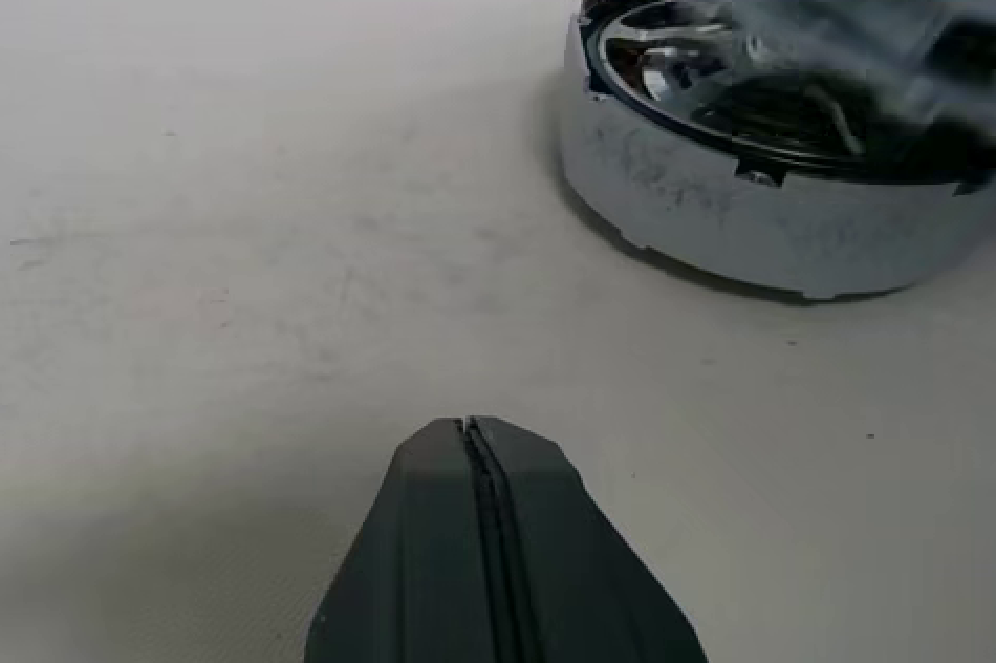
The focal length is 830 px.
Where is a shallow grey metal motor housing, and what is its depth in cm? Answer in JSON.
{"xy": [795, 223], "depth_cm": 14.3}
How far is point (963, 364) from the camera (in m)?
0.149
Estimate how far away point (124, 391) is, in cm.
14.1
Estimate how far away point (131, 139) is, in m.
0.192
